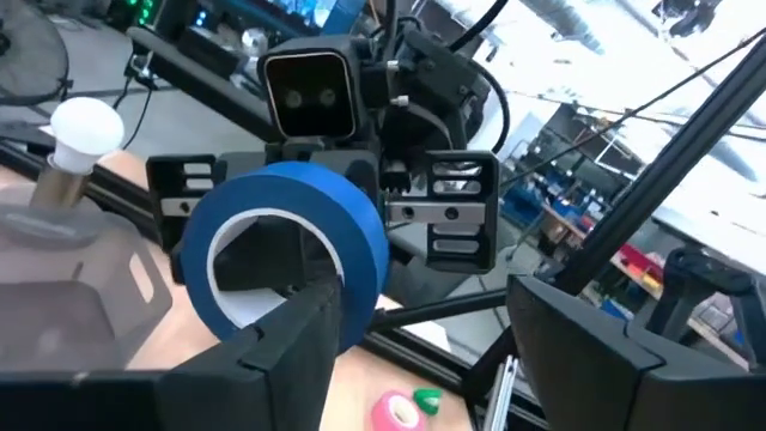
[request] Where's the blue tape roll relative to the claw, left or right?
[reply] left
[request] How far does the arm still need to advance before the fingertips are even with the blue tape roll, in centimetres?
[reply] 0.6 centimeters
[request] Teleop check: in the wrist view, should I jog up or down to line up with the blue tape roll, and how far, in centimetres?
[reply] up 2.6 centimeters
